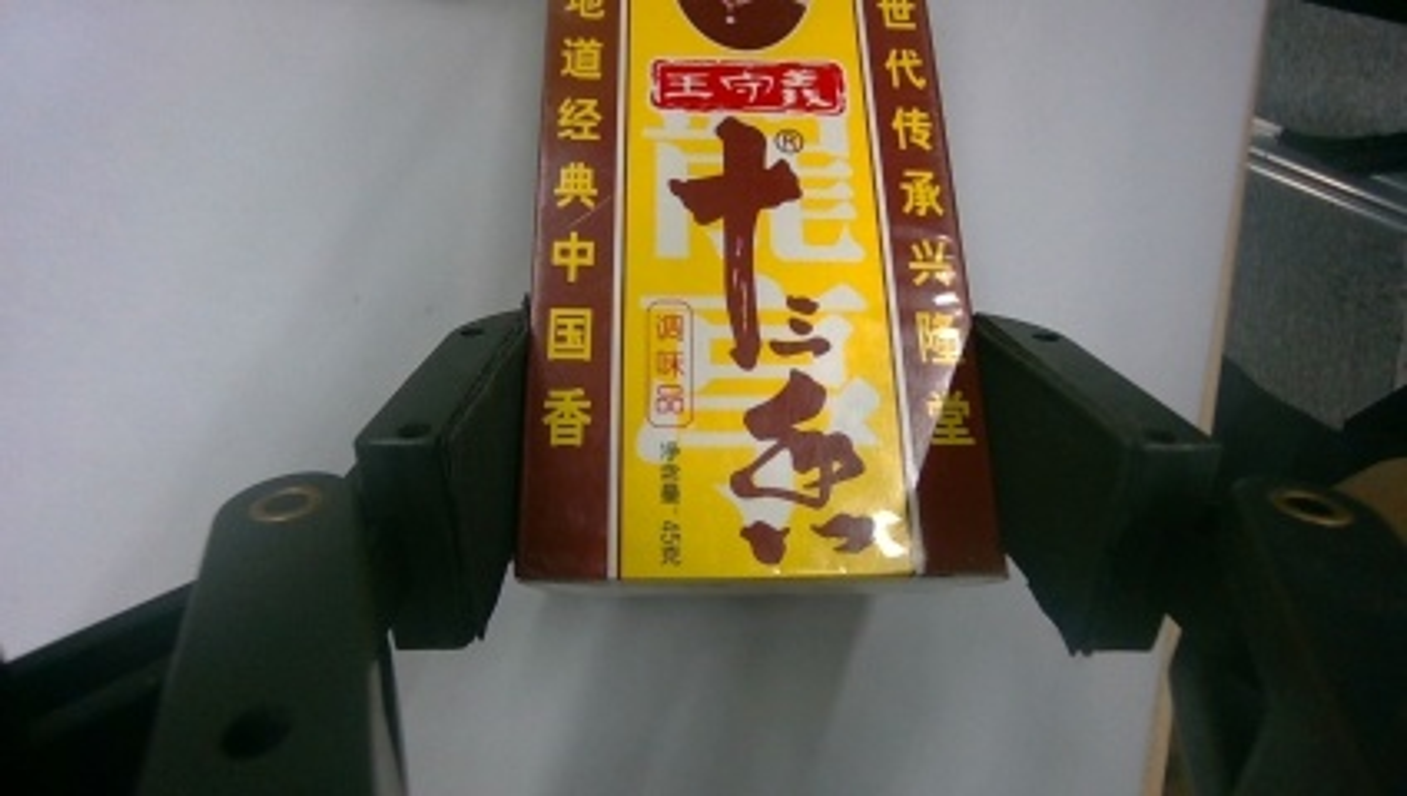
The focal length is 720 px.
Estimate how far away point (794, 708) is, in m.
0.115
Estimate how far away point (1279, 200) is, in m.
1.075
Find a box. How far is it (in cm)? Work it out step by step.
Pixel: (754, 439)
Edge pixels: (535, 291), (963, 291)
Apparent size = 963 − 535 = 428 px
Actual size ≈ 5.3 cm
Depth = focal length × actual size ÷ apparent size = 720 × 5.3 ÷ 428 = 8.9 cm
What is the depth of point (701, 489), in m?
0.080
